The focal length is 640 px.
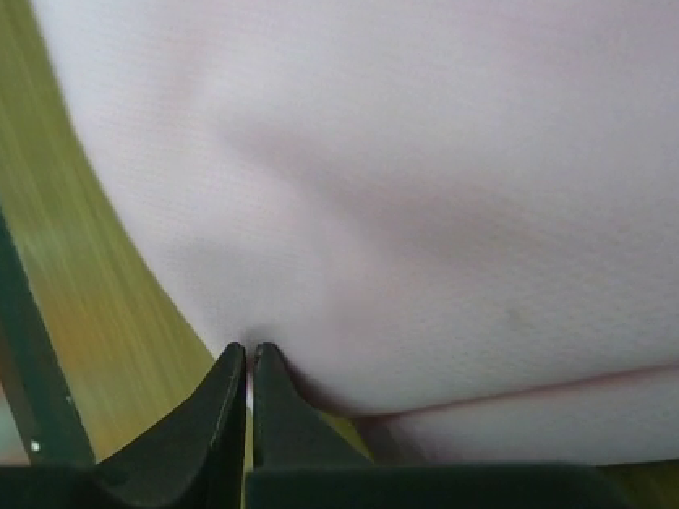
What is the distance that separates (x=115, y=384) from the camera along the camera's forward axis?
256mm

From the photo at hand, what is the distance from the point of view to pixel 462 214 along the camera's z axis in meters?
0.098

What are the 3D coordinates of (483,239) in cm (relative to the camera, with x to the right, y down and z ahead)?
(2.1, -0.2, 9.7)

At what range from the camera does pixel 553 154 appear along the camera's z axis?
0.088 meters

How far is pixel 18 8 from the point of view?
0.238 metres

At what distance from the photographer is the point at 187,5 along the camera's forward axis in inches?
4.64

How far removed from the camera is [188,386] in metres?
0.207

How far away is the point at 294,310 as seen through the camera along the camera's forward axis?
0.129 meters

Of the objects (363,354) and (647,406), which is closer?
(647,406)

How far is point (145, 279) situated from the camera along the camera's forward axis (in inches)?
8.34

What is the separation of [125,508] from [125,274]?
0.194 metres

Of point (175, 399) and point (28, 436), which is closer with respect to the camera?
point (175, 399)

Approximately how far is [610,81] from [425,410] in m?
0.069

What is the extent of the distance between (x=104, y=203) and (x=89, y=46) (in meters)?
0.099

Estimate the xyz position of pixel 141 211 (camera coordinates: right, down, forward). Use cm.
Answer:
(-4.4, -1.0, 13.8)

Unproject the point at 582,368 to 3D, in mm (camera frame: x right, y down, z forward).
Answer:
(35, 17, 96)

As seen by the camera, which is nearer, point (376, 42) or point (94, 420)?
point (376, 42)

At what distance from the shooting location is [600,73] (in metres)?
0.084

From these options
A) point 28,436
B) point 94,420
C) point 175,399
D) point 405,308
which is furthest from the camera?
point 28,436

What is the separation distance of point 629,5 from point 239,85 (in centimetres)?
6.4

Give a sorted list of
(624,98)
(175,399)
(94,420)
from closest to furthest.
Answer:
(624,98) → (175,399) → (94,420)

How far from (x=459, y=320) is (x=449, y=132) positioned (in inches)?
1.16

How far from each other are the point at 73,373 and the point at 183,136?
210 mm
